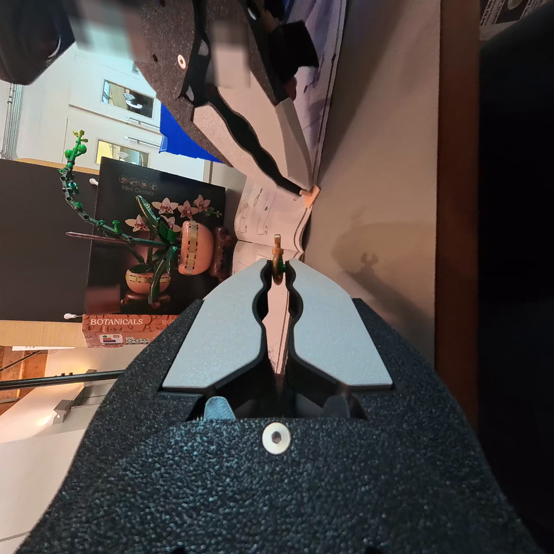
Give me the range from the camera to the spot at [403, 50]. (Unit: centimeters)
Approx. 11.3cm
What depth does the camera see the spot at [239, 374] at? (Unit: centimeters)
Approx. 6.7cm
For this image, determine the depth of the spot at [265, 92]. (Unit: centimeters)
Approx. 12.7cm
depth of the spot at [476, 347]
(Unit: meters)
Approx. 0.100m
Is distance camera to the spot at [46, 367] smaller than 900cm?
Yep
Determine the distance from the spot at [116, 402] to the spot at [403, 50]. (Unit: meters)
Approx. 0.184m
